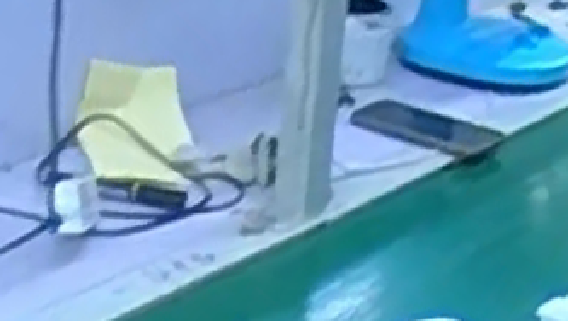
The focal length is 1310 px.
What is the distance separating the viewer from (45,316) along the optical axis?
100.8cm

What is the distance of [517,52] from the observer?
160.0 cm

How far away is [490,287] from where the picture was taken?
4.056ft

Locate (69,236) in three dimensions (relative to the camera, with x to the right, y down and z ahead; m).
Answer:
(-0.182, 0.064, 1.106)

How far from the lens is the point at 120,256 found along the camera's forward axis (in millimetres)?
1106

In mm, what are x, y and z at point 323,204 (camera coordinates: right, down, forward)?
(36, 41, 1217)

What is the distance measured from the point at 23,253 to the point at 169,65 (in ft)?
1.162

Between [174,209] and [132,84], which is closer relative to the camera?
[174,209]

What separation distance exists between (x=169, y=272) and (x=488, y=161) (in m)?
0.435

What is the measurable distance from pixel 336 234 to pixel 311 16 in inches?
7.82

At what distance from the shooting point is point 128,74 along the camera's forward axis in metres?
1.353

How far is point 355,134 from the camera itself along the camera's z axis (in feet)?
4.714

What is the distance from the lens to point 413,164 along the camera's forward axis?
136.2 cm

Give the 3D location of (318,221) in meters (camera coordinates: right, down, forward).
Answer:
(0.031, 0.056, 1.202)

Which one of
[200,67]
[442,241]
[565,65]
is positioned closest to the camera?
[442,241]

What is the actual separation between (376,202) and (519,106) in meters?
0.377

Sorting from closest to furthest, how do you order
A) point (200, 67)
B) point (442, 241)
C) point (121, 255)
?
point (121, 255)
point (442, 241)
point (200, 67)

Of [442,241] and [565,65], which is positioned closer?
[442,241]

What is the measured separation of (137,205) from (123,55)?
0.230m

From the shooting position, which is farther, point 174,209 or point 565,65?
point 565,65

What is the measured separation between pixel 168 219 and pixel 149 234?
0.037 meters

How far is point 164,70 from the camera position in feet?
4.469

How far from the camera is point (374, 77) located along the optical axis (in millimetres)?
1562
